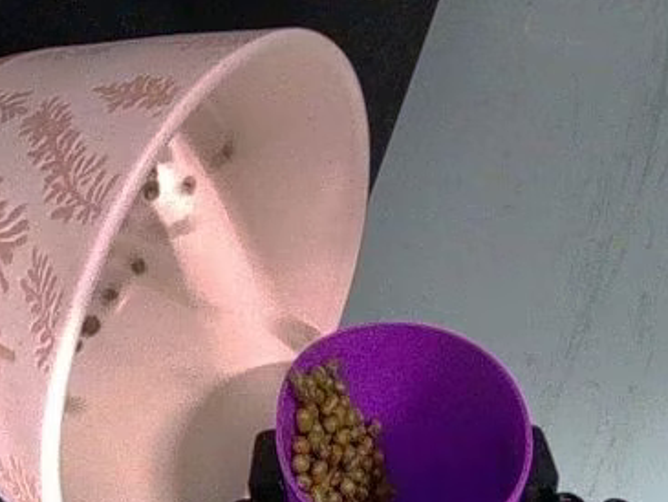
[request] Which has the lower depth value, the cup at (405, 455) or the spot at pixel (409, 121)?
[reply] The cup at (405, 455)
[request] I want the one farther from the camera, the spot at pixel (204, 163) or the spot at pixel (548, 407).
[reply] The spot at pixel (548, 407)
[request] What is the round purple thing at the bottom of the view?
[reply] A purple cup
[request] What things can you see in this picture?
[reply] A pink patterned container, a purple cup holding small tan beads or seeds, black gripper parts, and a grey surface.
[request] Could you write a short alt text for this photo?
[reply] A gripper holds a purple cup of small round pieces beside a tilted pink container with a leafy pattern.
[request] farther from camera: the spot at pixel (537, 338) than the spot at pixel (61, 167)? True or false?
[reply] True
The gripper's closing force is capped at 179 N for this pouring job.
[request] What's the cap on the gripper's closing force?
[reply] 179 N
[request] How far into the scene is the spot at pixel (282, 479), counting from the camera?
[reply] 148 mm
